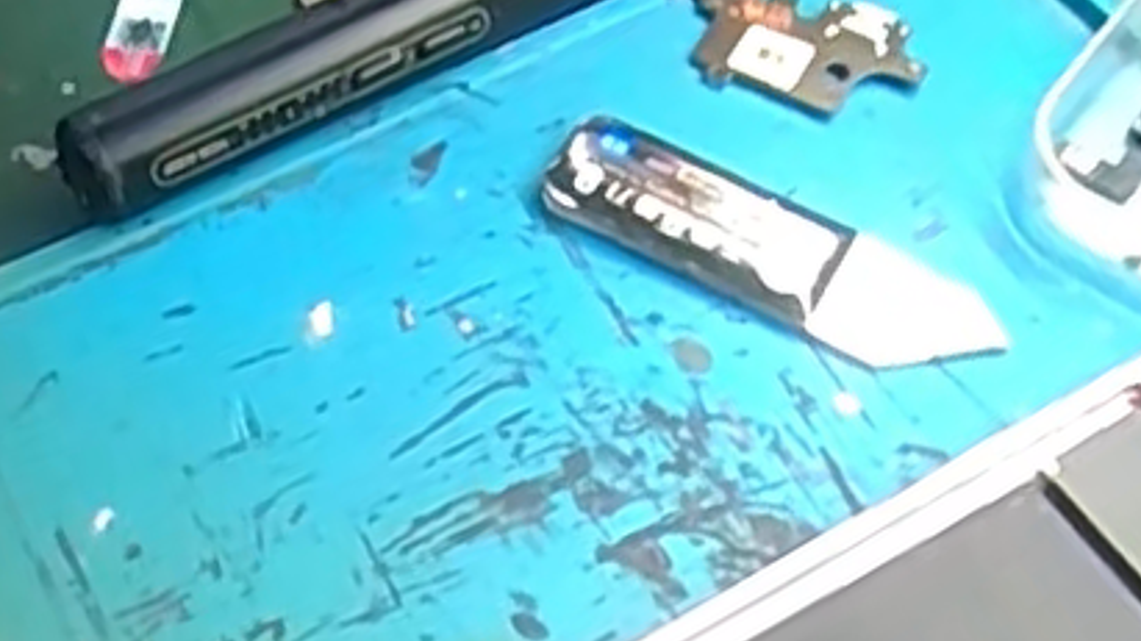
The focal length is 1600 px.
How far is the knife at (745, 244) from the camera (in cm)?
23.4
